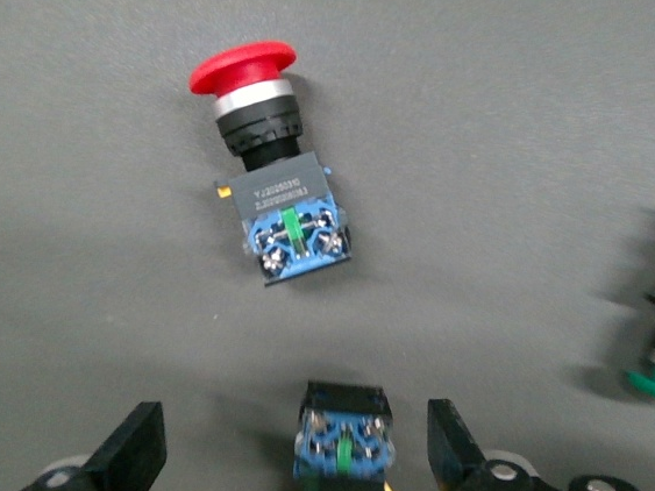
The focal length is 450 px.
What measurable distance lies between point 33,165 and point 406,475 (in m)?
0.204

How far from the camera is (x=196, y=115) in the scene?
180 mm

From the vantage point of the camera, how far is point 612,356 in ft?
0.617

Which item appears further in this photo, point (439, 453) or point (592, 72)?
point (592, 72)

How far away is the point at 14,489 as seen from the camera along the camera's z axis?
0.642ft

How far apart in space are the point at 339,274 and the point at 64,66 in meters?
0.136

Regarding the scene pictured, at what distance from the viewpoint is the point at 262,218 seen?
0.510ft

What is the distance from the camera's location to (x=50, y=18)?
0.578 feet

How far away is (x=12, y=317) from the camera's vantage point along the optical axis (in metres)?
0.188

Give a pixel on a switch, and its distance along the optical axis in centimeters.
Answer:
[344,447], 16.3 centimeters

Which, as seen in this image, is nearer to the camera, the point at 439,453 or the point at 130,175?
the point at 439,453

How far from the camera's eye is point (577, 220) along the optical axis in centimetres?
18.3

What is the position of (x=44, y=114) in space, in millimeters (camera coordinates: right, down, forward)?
(-113, -52, 180)

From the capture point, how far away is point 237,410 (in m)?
0.192

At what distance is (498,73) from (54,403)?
23.0 centimetres

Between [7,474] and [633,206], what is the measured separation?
0.954 feet

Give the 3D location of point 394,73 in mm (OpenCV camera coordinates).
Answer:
(26, -67, 178)

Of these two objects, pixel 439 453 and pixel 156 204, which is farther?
pixel 156 204
